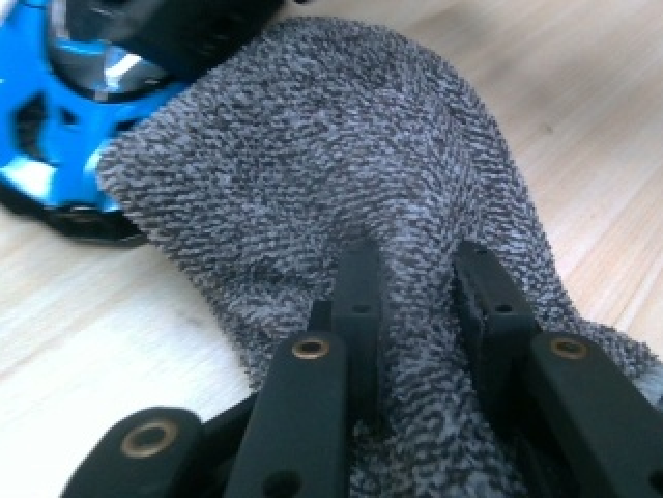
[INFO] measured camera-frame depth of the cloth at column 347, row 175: 0.09 meters
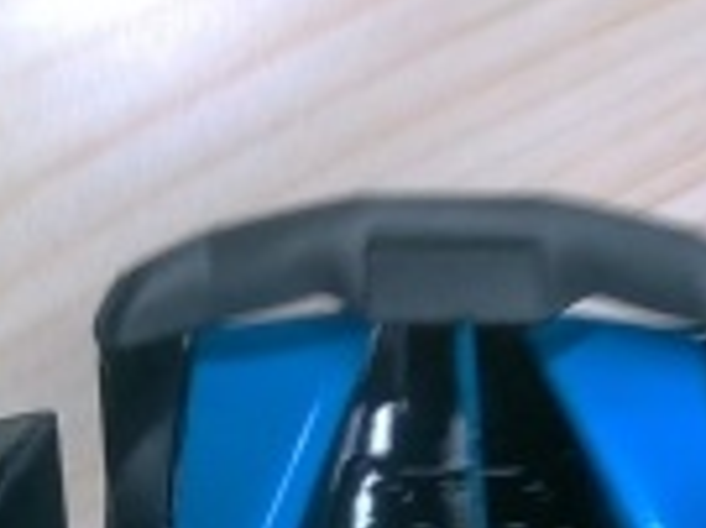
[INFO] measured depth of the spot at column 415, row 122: 0.17 meters
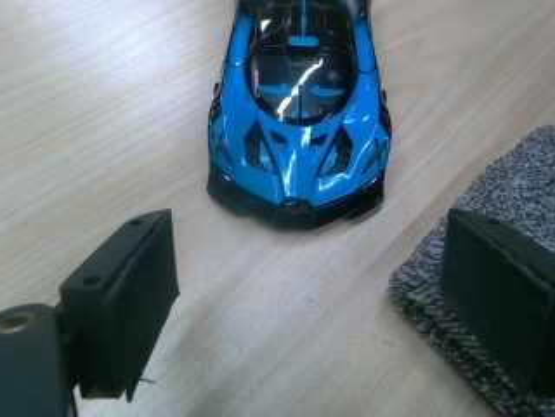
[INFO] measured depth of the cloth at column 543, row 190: 0.13 meters
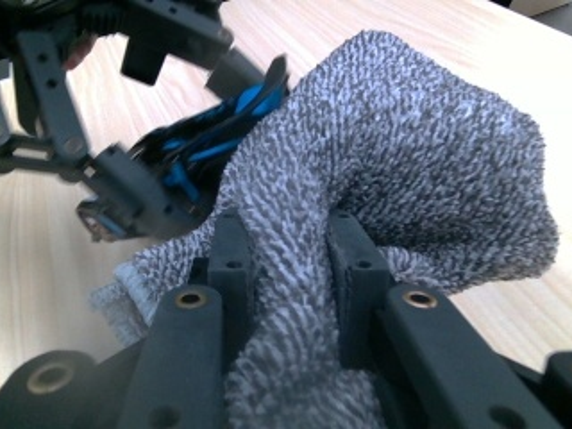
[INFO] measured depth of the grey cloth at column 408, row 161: 0.10 meters
